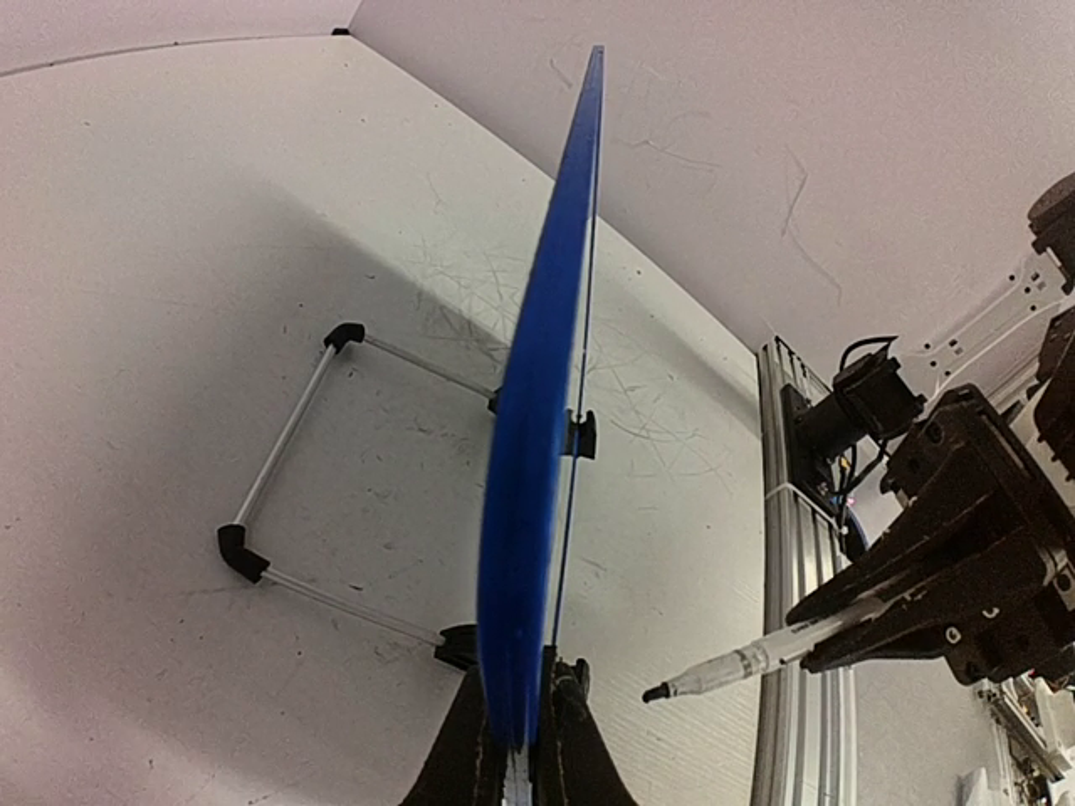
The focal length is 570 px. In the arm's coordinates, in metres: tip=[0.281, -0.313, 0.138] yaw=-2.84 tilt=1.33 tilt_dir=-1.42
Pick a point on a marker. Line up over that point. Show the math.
Marker: pixel (781, 647)
Spot straight below the gripper: (326, 767)
Offset right in the image ≈ 0.079 m
Offset up in the image ≈ 0.018 m
Image right, in the arm's axes = (cos(yaw), sin(yaw)) = (cos(-2.84), sin(-2.84)) = (-0.955, -0.297)
Image up, in the arm's axes = (-sin(yaw), cos(yaw)) = (0.297, -0.955)
Move = offset right × image right + offset up × image up = 0.079 × (-0.955, -0.297) + 0.018 × (0.297, -0.955) = (-0.070, -0.041) m
Target = tip + move = (0.281, -0.313) + (-0.070, -0.041) = (0.211, -0.354) m
Distance to move = √((-0.070)² + (-0.041)²) = 0.081 m
Already lined up (within 0.02 m)? 0.081 ≥ 0.02, so no
